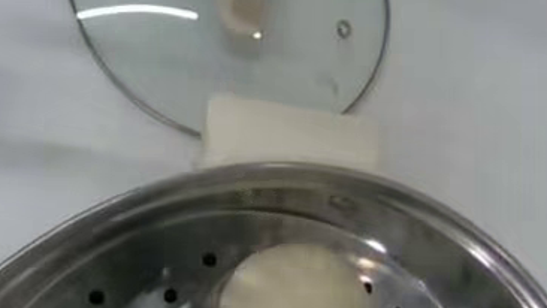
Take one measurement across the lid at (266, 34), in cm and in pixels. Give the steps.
Physical size ≈ 26.7 cm
Edges: (84, 34), (386, 34)
Size in the image = 386 - 84 = 302 px
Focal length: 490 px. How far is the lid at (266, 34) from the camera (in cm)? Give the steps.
Depth = focal length * physical size / size in the image = 490 * 26.7 / 302 = 43.3 cm
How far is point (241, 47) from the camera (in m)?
0.422
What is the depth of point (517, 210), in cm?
48.8
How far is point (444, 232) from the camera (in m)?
0.205
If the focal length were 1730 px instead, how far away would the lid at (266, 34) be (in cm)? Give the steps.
Depth = focal length * physical size / size in the image = 1730 * 26.7 / 302 = 153.0 cm
